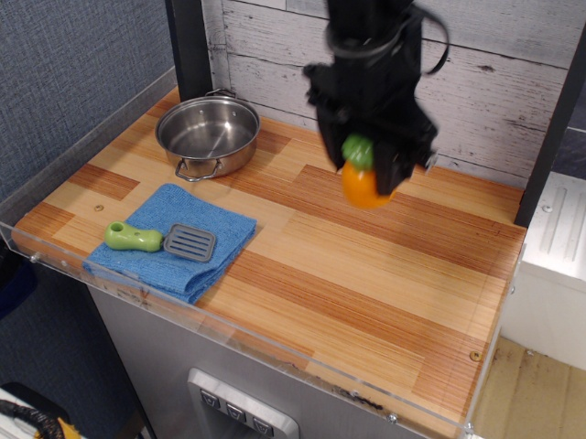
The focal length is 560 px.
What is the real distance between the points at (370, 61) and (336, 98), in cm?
4.8
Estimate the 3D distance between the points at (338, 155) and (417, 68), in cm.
8.2
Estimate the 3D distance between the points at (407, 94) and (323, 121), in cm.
5.8
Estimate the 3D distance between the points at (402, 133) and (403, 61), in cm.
4.1
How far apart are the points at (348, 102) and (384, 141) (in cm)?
3.1
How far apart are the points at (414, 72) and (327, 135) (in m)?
0.071
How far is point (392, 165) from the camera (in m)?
0.334
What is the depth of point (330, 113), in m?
0.357
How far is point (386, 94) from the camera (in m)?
0.323
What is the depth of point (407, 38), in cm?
30.8
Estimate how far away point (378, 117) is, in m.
0.322
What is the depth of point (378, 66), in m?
0.302
